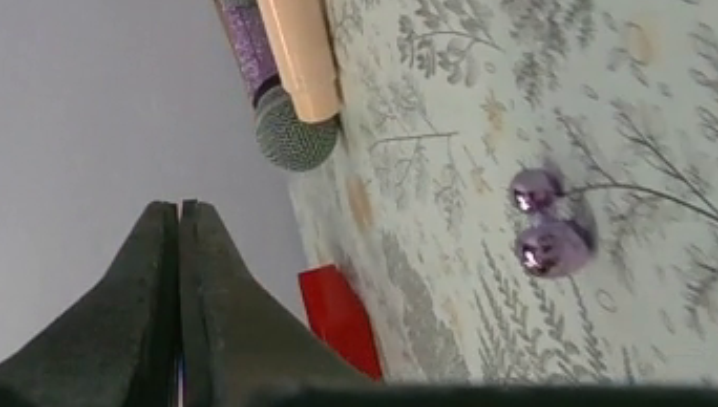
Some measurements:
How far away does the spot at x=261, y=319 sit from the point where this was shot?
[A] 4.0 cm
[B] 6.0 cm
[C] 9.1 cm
[C] 9.1 cm
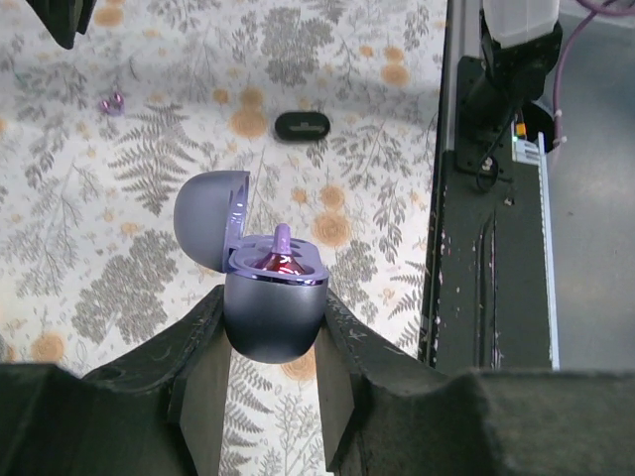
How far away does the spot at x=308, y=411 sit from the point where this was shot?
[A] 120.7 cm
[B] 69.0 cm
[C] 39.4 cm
[C] 39.4 cm
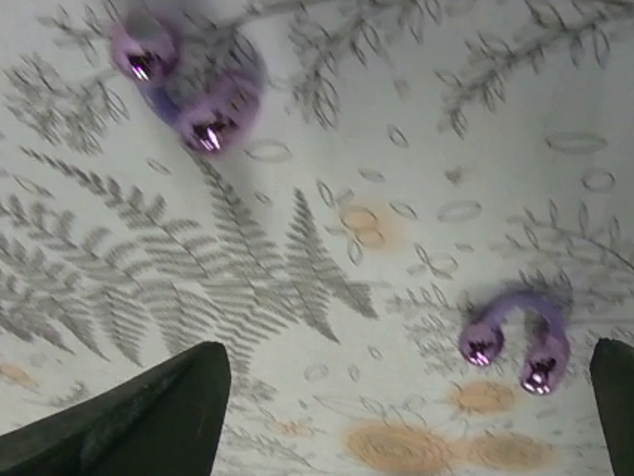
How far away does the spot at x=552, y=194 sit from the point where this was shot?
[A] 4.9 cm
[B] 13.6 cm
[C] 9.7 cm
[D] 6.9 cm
[B] 13.6 cm
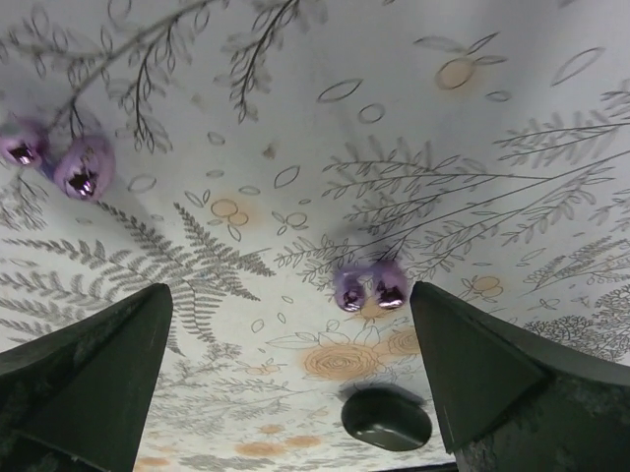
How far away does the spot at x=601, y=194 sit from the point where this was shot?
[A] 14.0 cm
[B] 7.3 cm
[A] 14.0 cm
